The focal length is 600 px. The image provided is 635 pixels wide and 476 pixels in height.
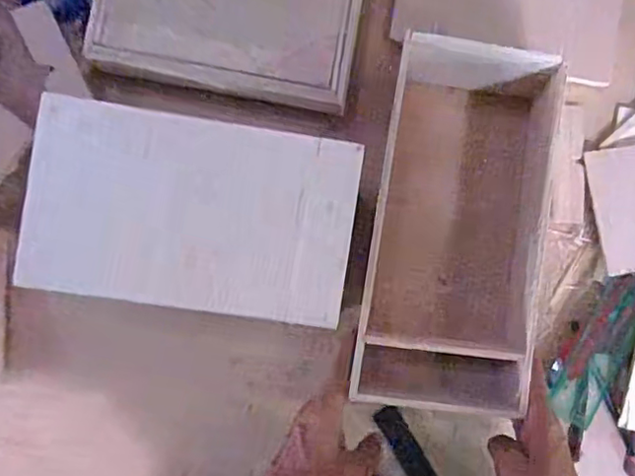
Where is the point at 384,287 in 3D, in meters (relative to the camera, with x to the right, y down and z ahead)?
(0.064, 0.047, 0.556)

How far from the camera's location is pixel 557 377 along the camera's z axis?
0.530m

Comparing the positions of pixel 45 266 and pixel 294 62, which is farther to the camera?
pixel 294 62

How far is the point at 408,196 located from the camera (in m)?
0.574

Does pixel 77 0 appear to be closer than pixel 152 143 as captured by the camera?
No

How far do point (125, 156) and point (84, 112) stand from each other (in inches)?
1.51

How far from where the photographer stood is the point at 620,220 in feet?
1.733

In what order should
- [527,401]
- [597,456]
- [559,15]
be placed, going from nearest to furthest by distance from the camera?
[527,401], [597,456], [559,15]

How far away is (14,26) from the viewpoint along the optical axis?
57.4cm

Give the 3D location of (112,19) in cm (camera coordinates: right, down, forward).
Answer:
(-16.1, -17.9, 55.9)

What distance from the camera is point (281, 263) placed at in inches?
17.53

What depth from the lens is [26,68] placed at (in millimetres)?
577

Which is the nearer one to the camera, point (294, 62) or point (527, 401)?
point (527, 401)

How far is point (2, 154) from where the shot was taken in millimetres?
577

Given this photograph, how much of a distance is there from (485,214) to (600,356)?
0.174 m

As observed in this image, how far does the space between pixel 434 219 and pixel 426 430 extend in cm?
20.3

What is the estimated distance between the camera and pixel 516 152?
0.562 meters

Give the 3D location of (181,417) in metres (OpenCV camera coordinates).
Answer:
(-0.121, 0.168, 0.582)

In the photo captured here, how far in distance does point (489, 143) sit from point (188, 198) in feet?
0.940

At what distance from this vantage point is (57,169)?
1.509ft

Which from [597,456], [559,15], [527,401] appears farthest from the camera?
[559,15]

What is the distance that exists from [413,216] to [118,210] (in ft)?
0.830

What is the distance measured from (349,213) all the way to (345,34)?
188 mm
